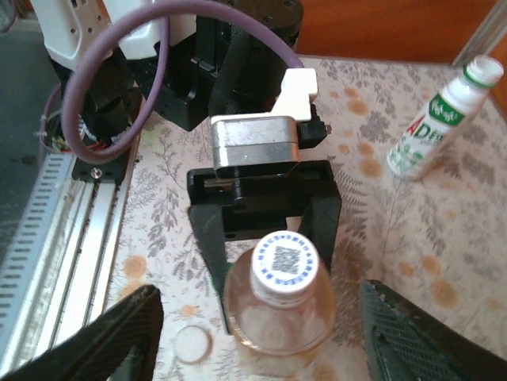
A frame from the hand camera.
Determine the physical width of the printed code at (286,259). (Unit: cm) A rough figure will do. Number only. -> 1
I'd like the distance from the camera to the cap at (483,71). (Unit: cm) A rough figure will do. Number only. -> 36
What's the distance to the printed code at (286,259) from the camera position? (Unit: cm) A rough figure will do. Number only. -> 13
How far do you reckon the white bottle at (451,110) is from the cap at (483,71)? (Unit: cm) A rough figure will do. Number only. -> 5
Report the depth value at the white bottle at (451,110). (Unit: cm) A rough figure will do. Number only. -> 39
